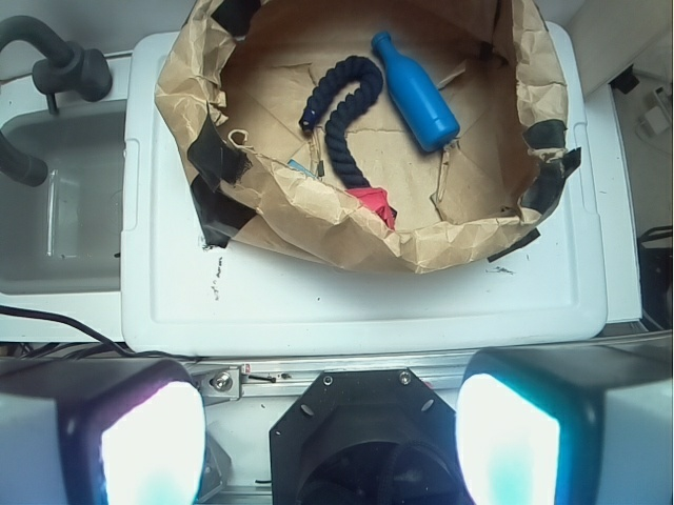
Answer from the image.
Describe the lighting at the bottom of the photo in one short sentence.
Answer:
Two bright glowing areas near the bottom corners are overexposed, with cyan and pinkish tints.
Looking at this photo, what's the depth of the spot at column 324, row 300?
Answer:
285 millimeters
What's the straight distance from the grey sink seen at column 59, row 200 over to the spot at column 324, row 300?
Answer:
305 millimeters
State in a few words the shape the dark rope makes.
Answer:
A curved hook
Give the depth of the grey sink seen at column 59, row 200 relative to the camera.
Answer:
353 millimeters
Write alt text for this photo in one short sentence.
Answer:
A blue bottle and a dark twisted rope lie in a brown paper container on a white surface beside a sink.
